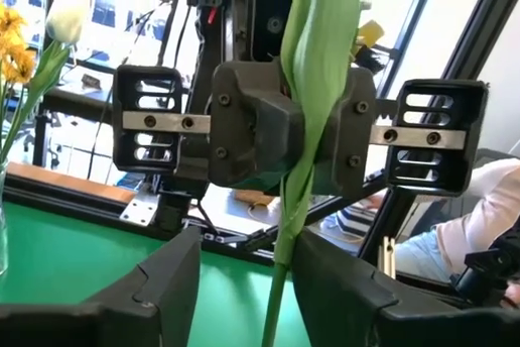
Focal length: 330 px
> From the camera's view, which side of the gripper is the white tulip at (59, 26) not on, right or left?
right
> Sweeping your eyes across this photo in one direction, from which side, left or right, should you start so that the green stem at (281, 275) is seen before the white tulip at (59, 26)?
right
